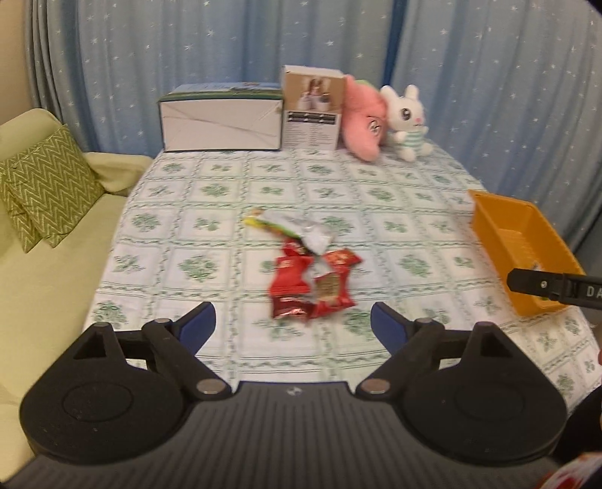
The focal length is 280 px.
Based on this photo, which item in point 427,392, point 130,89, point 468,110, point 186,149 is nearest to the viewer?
point 427,392

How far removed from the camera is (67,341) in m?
0.543

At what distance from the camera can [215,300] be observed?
325mm

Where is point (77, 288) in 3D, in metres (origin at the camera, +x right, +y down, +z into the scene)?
(-0.671, 0.156, 0.674)

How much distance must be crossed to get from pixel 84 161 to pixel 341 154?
1.071 m

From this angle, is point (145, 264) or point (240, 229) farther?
point (240, 229)

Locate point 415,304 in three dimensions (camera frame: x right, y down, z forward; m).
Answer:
(0.161, 0.089, 0.341)

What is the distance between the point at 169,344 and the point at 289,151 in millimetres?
603

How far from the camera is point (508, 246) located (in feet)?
1.139

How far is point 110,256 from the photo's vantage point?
13.76 inches

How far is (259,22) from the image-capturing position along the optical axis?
0.731 meters

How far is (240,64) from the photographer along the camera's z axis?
32.07 inches

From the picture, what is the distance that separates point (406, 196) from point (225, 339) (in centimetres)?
43.1

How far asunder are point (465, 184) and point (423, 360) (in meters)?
0.698

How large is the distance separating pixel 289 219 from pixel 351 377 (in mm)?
239

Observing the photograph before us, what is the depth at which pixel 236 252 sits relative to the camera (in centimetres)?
38.7

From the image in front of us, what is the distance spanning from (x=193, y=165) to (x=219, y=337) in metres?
0.393

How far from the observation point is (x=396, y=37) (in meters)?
0.643

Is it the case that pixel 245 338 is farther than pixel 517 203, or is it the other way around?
pixel 517 203

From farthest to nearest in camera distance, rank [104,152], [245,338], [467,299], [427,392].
1. [104,152]
2. [467,299]
3. [245,338]
4. [427,392]

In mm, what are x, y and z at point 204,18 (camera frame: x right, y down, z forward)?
(-293, -721, 679)

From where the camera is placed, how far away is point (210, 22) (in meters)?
0.690

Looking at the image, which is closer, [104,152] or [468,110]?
[468,110]
